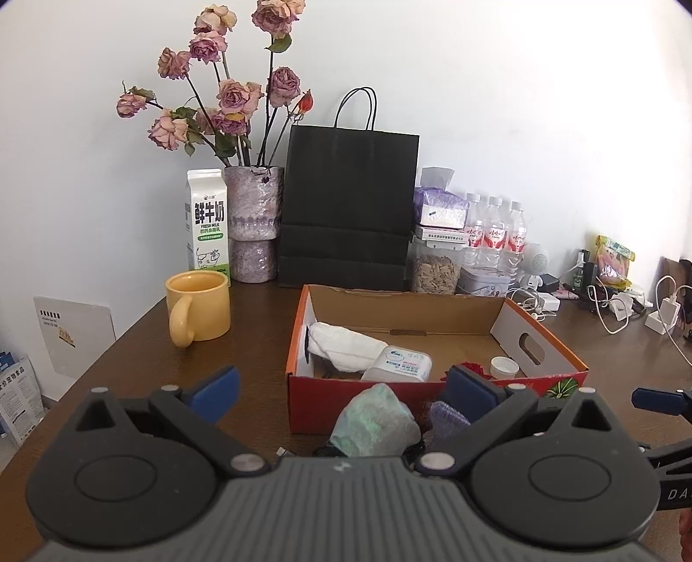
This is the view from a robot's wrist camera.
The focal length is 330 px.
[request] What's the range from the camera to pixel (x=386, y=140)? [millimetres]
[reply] about 582 millimetres
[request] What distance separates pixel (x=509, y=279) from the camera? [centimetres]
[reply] about 65.5 centimetres
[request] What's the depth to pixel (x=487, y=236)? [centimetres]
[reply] about 70.5 centimetres
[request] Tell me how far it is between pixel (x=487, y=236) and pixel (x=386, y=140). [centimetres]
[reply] about 32.7 centimetres
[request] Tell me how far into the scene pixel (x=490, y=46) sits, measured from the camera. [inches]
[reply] about 23.6 inches
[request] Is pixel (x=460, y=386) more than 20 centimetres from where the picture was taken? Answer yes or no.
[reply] no
